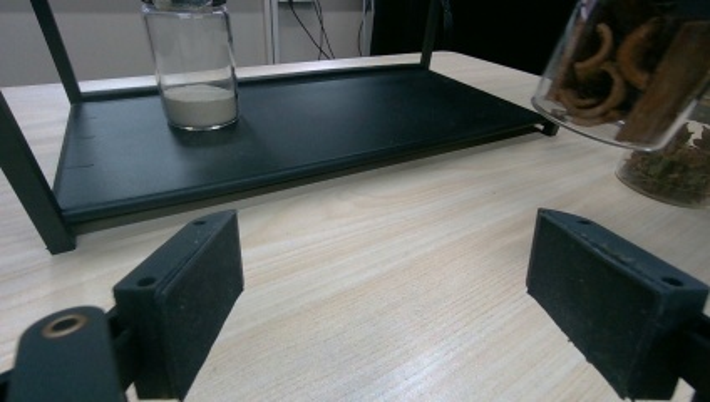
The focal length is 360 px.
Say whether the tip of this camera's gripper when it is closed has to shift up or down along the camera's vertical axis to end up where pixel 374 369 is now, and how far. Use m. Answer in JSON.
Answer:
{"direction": "down", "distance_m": 0.056}

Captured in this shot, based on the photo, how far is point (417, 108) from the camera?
356 mm

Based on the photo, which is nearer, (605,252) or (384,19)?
(605,252)

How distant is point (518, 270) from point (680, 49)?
11.4 centimetres

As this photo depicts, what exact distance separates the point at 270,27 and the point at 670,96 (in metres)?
1.649

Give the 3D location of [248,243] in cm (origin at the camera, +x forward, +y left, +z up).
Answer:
(19.3, 5.6, -2.2)

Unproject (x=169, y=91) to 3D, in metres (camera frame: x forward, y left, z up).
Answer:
(0.263, 0.135, 0.080)

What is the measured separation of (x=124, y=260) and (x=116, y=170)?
0.254 ft

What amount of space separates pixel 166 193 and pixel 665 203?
329mm

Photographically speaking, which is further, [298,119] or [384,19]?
[384,19]

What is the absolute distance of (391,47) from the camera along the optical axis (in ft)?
4.863

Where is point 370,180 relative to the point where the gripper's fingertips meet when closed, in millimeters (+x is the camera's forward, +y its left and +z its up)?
(143, -2, 22)

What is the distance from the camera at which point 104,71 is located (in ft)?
4.408

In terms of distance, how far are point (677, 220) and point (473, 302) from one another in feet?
0.576

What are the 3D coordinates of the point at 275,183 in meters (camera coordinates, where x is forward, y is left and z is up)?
(0.229, 0.050, 0.011)

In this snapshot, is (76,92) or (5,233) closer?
(5,233)

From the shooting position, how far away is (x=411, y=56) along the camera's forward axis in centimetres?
62.1

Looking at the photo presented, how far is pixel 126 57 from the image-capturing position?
53.43 inches

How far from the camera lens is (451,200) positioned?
0.788ft

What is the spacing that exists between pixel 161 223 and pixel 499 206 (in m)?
0.206

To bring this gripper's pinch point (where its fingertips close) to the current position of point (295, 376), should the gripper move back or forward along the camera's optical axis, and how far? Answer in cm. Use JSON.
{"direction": "forward", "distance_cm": 2.0}

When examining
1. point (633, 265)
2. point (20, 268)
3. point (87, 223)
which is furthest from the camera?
point (87, 223)

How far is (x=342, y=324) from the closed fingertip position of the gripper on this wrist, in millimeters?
62

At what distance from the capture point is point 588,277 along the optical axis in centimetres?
6.8

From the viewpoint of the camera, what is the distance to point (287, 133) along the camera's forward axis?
0.289 metres

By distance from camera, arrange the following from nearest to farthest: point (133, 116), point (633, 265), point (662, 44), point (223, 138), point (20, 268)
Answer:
point (633, 265) < point (662, 44) < point (20, 268) < point (223, 138) < point (133, 116)

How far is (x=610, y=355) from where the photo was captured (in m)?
0.064
